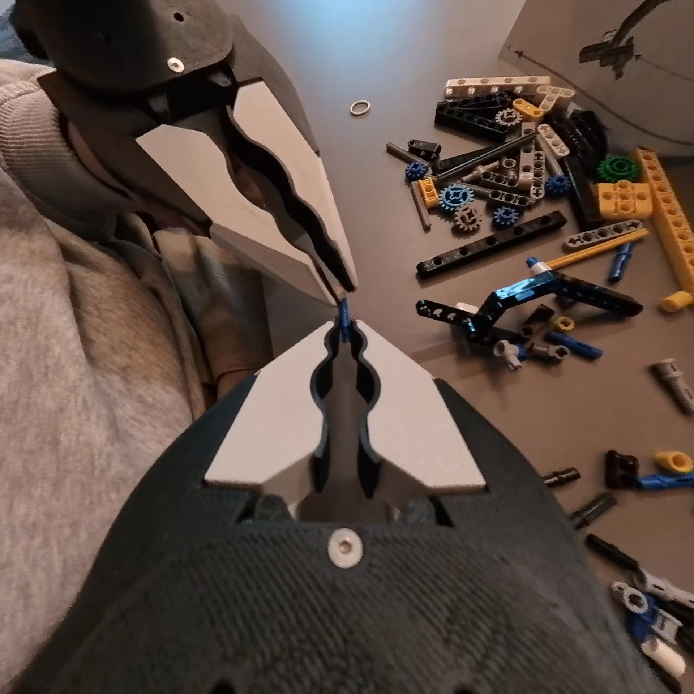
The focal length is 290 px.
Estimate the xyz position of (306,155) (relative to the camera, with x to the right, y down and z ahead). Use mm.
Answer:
(-19, -90, 136)

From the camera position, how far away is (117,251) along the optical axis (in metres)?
0.211

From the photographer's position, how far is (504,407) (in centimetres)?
14.5

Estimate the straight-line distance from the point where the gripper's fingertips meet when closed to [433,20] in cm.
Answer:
31.3

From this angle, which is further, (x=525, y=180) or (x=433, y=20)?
(x=433, y=20)

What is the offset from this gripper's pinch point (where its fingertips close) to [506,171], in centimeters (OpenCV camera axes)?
(10.2, -9.7, 3.3)

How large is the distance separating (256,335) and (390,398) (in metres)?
0.129

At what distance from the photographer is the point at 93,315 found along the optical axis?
16.2cm

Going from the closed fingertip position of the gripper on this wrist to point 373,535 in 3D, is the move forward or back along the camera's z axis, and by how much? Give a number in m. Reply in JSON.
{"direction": "back", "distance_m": 0.101}

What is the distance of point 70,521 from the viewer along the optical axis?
104mm

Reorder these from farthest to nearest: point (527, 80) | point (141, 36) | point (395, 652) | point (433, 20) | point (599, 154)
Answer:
point (433, 20) → point (527, 80) → point (599, 154) → point (141, 36) → point (395, 652)

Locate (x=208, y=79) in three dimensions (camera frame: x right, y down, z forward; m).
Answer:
(-0.060, -0.116, 0.126)

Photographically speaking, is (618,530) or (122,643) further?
(618,530)

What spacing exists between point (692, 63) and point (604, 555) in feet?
0.772

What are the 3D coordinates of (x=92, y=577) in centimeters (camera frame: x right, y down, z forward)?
(-4.3, 3.9, 4.9)

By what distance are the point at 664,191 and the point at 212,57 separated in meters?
0.238

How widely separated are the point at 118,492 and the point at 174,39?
7.18 inches

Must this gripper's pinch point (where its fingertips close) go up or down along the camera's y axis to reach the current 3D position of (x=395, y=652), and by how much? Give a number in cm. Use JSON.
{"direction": "down", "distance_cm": 5.6}

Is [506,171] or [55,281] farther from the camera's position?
[506,171]

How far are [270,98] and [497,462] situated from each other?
171mm

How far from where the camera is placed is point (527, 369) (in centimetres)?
14.9

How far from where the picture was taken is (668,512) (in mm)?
119

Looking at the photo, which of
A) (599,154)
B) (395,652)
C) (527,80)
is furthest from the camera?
(527,80)

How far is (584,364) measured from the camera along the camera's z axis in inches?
5.69

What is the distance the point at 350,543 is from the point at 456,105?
0.277 metres

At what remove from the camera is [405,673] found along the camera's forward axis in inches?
1.49

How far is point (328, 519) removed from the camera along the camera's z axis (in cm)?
14.1
